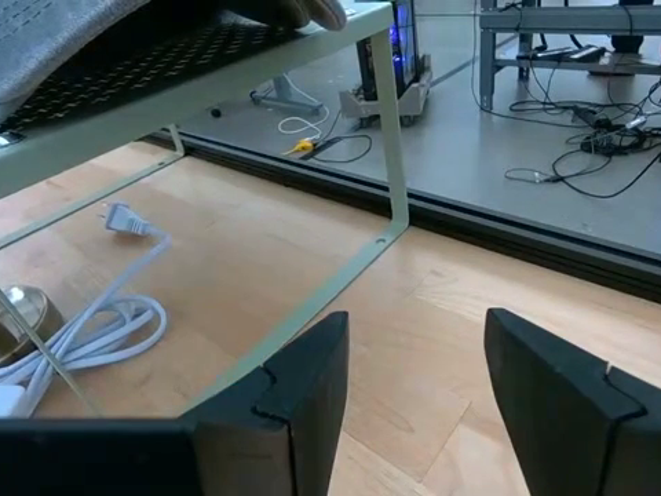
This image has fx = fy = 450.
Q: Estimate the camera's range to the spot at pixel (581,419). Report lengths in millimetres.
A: 61 mm or so.
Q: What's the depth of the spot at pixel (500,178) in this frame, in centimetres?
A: About 198.7 cm.
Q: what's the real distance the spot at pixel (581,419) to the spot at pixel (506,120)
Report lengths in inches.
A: About 106.9 in apart.
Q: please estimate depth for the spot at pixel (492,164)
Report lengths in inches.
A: Somewhere near 82.4 in.
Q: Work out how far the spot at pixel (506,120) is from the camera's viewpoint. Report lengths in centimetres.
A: The depth is 247.6 cm.
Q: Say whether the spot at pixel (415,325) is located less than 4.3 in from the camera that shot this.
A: no
